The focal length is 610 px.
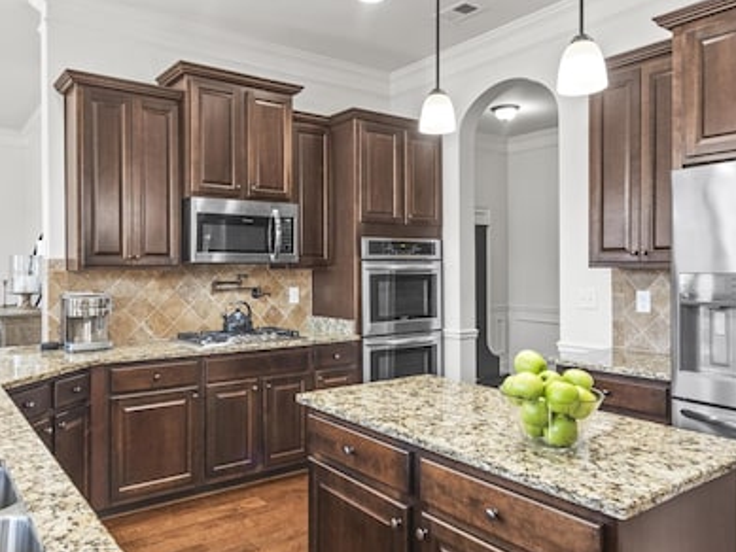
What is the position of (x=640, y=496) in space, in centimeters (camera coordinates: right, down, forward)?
(57, 46, 128)

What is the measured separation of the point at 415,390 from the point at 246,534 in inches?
58.3

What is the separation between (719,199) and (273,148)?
2718mm

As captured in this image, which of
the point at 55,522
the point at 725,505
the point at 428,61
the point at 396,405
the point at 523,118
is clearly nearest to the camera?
the point at 55,522

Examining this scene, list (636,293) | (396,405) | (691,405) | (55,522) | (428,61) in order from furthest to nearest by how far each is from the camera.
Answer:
(428,61) > (636,293) > (691,405) > (396,405) > (55,522)

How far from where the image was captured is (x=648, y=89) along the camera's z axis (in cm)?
307

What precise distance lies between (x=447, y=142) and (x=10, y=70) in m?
3.64

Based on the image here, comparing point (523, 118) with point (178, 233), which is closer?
point (178, 233)

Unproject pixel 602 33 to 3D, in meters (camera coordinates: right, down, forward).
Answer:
(1.41, -1.47, 3.71)

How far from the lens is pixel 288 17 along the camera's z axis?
13.4 feet

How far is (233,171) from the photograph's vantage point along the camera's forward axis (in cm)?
397

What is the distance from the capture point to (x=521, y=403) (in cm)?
159

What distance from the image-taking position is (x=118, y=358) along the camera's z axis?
11.0 feet

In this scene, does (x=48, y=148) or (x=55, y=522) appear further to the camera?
(x=48, y=148)

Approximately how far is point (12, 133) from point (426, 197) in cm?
517

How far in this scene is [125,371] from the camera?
11.0ft

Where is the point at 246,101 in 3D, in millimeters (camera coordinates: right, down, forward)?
(-801, -1153, 4020)

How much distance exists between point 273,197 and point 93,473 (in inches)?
79.3

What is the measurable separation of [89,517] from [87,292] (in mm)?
2922

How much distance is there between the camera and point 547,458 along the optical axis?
4.94 ft

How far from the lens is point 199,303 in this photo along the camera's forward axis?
4278 millimetres

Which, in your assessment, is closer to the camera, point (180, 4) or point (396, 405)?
point (396, 405)

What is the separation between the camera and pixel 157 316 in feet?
13.4
